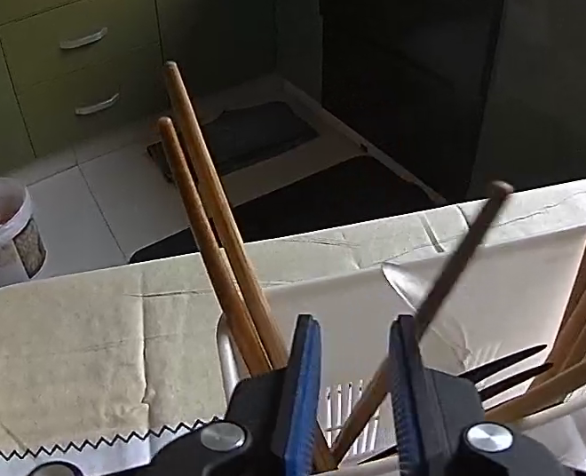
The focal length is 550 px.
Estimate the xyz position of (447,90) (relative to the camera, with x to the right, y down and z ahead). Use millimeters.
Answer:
(350, -338, 1183)

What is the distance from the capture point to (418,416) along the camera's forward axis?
0.286 ft

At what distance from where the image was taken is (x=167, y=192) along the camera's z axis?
1.566 meters

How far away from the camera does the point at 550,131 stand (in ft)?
3.211

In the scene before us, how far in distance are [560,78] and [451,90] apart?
30.9cm

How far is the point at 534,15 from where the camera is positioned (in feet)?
2.897

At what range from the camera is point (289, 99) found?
6.056 ft

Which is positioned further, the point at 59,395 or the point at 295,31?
the point at 295,31

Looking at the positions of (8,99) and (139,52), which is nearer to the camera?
(8,99)

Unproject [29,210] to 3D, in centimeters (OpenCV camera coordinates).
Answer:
(-66.3, -6.0, 126.0)

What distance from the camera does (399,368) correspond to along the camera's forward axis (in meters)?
0.105

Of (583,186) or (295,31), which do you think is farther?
(295,31)

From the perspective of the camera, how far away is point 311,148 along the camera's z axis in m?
1.673

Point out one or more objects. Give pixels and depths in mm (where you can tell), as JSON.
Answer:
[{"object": "dark chopstick", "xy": [459, 257]}, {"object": "cloth-covered table", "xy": [74, 357], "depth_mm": 333}, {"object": "dark fork", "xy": [516, 358]}]

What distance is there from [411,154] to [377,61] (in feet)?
0.862

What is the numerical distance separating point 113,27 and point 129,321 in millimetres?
1333

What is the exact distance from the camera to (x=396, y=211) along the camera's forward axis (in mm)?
1440

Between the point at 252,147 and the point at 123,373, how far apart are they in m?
1.391
